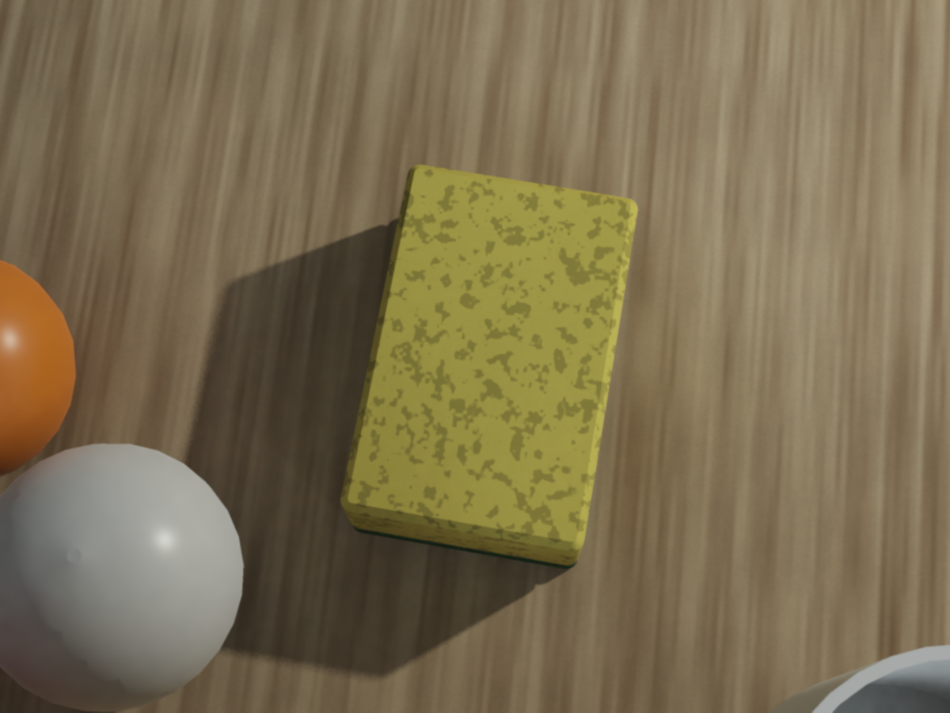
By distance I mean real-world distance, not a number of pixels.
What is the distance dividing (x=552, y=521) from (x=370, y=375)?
61 mm

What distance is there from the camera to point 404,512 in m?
0.39

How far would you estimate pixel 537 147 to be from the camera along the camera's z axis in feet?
1.50

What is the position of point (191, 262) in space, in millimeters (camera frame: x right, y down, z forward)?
(-82, -27, 449)

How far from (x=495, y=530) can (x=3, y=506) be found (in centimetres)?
12.0

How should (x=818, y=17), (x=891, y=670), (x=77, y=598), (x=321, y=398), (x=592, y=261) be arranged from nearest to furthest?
(x=891, y=670), (x=77, y=598), (x=592, y=261), (x=321, y=398), (x=818, y=17)

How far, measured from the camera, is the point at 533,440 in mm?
398

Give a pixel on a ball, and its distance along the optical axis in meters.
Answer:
(113,577), 0.359 meters

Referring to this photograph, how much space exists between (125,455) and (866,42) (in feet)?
0.82

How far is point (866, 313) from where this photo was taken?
442 millimetres

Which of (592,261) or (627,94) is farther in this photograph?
(627,94)

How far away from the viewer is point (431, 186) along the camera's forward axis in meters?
0.42

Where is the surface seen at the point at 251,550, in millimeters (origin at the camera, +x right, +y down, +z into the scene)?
(-61, 53, 426)

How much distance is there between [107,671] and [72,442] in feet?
0.30

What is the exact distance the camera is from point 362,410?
401 mm

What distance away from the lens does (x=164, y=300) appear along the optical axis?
446 millimetres

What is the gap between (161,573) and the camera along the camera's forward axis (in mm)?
364
